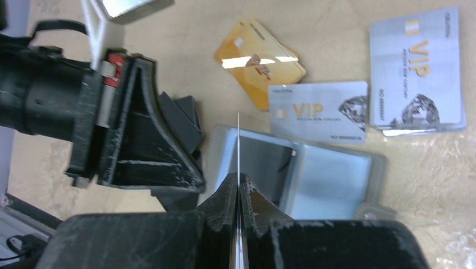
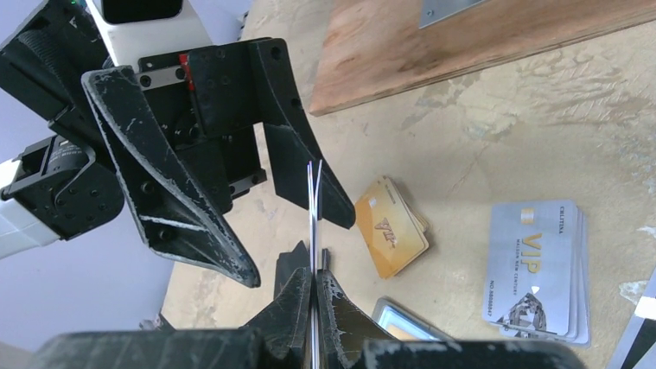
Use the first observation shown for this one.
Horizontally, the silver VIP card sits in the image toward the right.
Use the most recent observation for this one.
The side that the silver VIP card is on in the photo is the right.
